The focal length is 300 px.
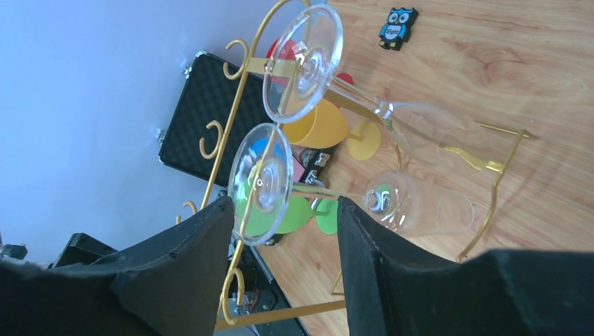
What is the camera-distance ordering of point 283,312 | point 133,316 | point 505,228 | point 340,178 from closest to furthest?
point 133,316 → point 283,312 → point 505,228 → point 340,178

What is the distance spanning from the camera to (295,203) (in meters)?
0.484

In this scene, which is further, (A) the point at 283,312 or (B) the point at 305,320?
(B) the point at 305,320

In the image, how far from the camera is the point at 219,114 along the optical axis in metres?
0.735

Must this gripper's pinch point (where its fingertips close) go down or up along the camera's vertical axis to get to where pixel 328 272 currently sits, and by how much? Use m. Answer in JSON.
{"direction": "down", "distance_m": 0.185}

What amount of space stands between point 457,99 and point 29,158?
2.743 feet

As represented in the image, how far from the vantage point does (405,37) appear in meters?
0.514

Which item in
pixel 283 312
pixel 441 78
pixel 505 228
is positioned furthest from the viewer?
pixel 441 78

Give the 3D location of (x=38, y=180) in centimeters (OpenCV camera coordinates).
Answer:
(-57.4, 3.1, 66.8)

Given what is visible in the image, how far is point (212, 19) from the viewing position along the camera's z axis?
678 millimetres

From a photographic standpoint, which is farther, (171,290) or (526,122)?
(526,122)

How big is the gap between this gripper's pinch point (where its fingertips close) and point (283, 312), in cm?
21.9

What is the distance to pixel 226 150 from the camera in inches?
30.58

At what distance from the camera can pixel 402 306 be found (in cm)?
5.5

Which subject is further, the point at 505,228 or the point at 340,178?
the point at 340,178

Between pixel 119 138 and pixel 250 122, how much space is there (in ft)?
1.025

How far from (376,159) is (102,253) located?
462 millimetres

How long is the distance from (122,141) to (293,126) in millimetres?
474

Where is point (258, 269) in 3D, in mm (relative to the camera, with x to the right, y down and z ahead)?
(-86, 248, 724)

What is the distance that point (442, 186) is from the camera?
17.28 inches

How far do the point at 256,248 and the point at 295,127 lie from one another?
0.402 meters

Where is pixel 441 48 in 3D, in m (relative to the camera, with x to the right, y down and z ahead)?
(0.235, -0.187, 0.474)

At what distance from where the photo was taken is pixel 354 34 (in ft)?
2.049

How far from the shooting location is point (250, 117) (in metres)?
0.748

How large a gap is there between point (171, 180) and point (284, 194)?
2.449ft

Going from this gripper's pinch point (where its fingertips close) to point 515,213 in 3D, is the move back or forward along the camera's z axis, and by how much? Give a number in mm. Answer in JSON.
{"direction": "forward", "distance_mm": 219}

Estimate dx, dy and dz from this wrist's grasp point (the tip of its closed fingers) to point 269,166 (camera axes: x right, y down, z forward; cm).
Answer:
(-0.9, -1.8, 3.8)
